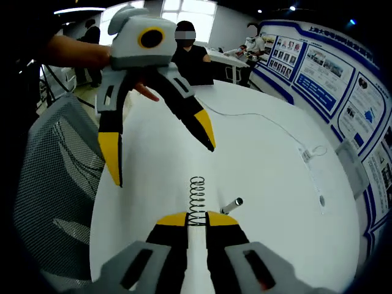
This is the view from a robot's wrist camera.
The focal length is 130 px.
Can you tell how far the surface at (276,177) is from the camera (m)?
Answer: 0.275
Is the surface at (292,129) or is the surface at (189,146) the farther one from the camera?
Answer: surface at (292,129)
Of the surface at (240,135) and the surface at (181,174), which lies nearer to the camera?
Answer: surface at (181,174)
